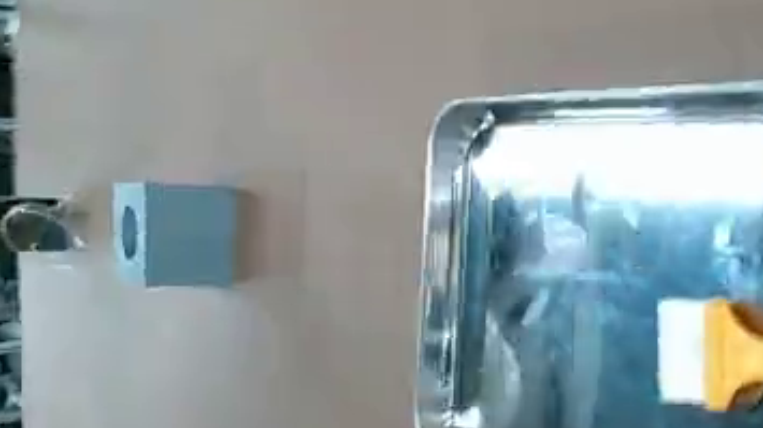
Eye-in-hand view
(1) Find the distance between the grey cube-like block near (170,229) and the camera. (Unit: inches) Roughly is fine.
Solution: Close to 28 in.
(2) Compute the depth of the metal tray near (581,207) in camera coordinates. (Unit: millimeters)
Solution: 404 mm.
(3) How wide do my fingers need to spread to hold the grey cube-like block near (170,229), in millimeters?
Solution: About 112 mm across.
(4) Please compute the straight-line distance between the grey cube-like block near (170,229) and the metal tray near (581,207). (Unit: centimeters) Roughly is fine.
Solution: Just about 45 cm.
